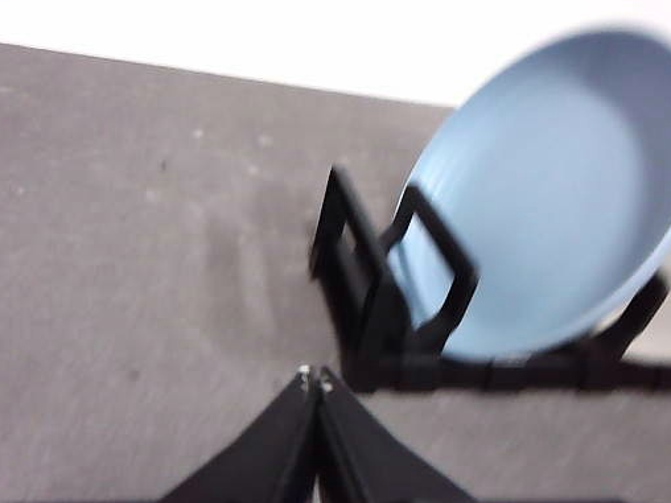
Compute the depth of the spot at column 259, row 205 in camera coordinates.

Estimated at 47.9 cm.

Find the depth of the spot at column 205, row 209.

About 45.5 cm from the camera.

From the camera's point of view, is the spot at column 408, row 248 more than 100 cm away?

Nope.

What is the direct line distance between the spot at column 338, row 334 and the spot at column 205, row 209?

It comes to 16.2 cm.

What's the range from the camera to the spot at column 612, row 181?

It's about 33.2 cm away.

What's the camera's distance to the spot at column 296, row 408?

Close to 10.8 cm.

